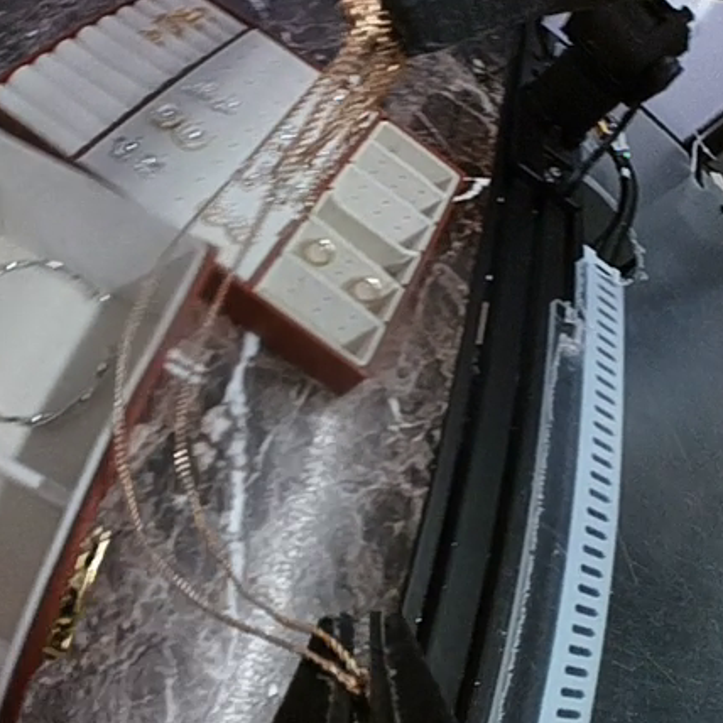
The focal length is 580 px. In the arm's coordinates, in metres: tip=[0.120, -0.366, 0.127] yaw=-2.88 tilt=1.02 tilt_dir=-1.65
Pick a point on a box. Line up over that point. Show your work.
Box: at (90, 98)
Spot straight below the gripper: (204, 627)
Gap right in the picture: about -0.085 m
Gap up in the picture: about 0.205 m
Picture right, in the arm's axes = (cos(yaw), sin(yaw)) = (cos(-2.88), sin(-2.88)) = (-0.966, -0.259)
Picture up, in the arm's axes = (-sin(yaw), cos(yaw)) = (0.259, -0.966)
Move = gap right * picture right + gap up * picture up = -0.085 * (-0.966, -0.259) + 0.205 * (0.259, -0.966) = (0.135, -0.176) m
New position = tip + move = (0.120, -0.366) + (0.135, -0.176) = (0.255, -0.542) m
Length of the move = sqrt(0.135^2 + (-0.176)^2) = 0.222 m
Already lined up (within 0.02 m)? 0.222 >= 0.02, so no
